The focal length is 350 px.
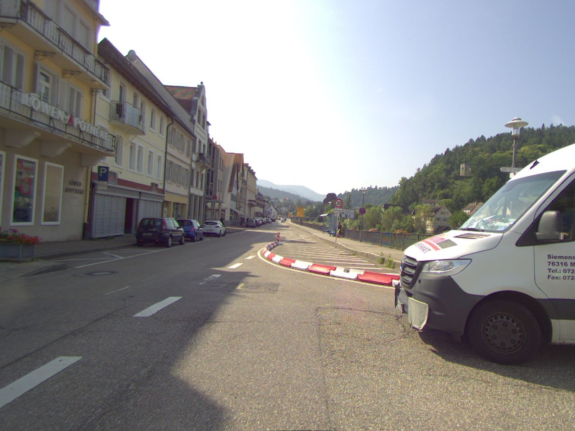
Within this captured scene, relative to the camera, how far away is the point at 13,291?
23.3 feet

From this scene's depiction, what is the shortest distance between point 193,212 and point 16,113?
98.2 ft

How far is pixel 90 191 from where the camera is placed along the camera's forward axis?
18.6 meters

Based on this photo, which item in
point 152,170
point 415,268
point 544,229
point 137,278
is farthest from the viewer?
point 152,170

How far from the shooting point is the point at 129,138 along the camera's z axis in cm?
2293

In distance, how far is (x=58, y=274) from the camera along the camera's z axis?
9097 mm

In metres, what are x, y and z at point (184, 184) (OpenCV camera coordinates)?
(-10.38, -3.02, 36.28)

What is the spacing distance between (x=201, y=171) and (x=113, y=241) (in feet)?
85.0

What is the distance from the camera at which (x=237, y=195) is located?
7893 centimetres

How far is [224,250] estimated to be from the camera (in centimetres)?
1728

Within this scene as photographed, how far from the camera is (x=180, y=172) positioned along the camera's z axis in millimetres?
34405

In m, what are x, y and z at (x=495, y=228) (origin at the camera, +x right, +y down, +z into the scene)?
(2.41, 0.15, 3.99)

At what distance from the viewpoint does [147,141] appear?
1023 inches

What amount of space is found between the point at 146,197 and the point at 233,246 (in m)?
9.21

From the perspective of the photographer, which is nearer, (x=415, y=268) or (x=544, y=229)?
(x=544, y=229)

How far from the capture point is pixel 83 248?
14.7 meters

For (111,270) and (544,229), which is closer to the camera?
(544,229)

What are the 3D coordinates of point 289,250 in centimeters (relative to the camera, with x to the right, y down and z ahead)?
(13, 175, 1856)

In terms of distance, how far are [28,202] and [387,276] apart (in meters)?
13.9

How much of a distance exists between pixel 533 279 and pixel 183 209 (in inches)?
1400

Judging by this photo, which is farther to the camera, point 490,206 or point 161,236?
point 161,236

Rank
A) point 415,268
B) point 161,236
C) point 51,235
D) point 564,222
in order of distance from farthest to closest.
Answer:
1. point 161,236
2. point 51,235
3. point 415,268
4. point 564,222

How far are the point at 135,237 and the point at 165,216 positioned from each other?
13.6 metres
